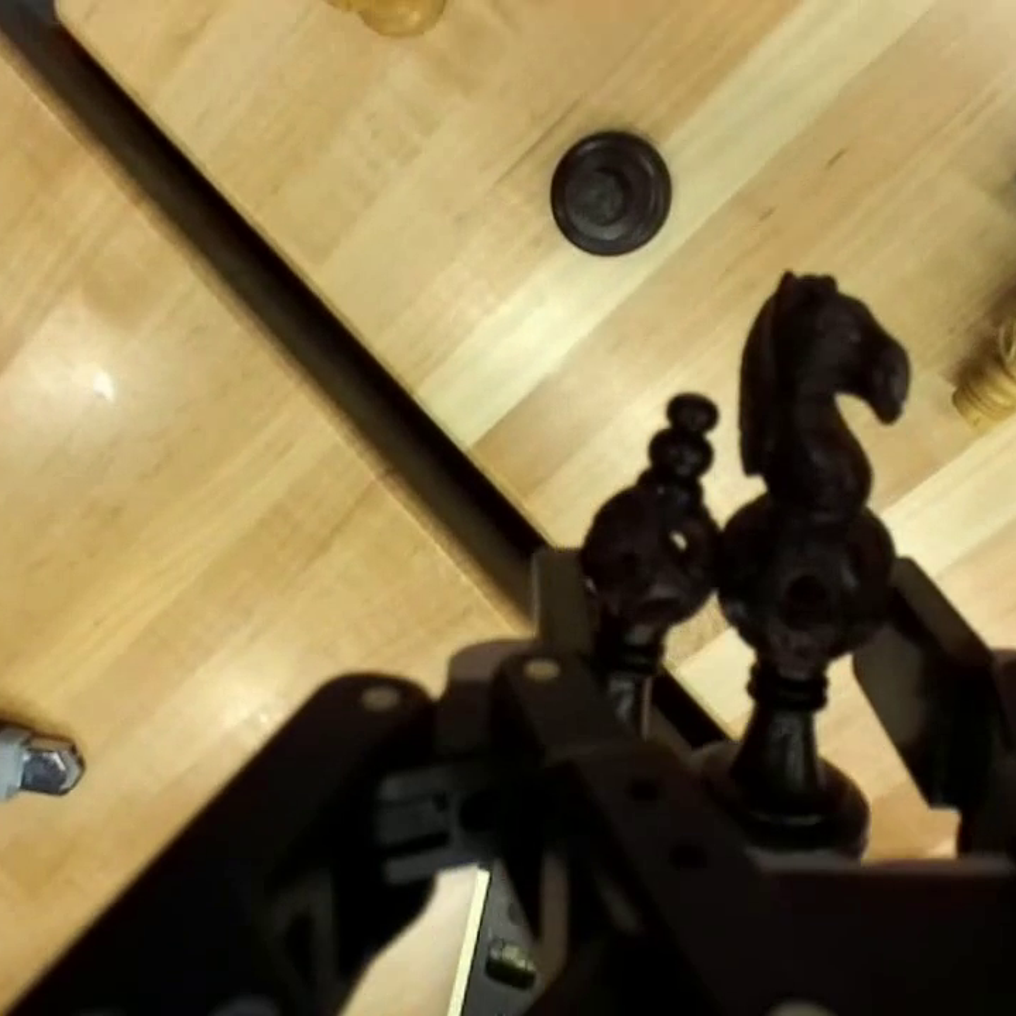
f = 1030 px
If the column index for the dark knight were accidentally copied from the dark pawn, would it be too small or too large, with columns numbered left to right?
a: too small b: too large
a
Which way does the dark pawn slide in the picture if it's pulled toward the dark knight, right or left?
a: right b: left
a
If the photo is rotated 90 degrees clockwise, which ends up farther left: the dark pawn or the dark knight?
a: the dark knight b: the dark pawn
a
